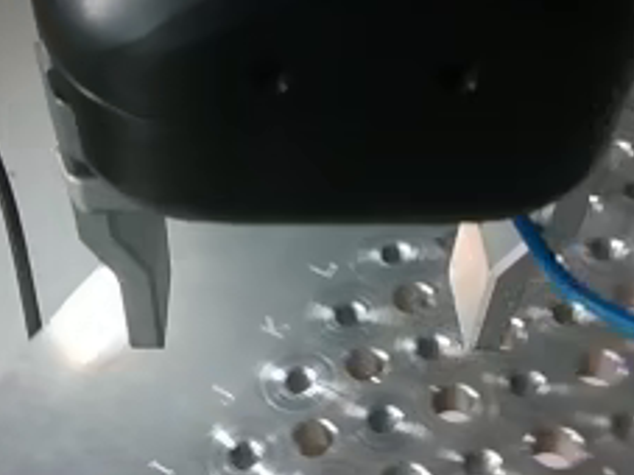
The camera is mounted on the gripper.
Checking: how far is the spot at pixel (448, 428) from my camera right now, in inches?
Approximately 6.5 in.
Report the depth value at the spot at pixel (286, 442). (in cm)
Approximately 16.6 cm.
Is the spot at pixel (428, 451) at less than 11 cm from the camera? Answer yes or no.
No.
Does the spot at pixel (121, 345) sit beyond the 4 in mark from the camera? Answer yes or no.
Yes.
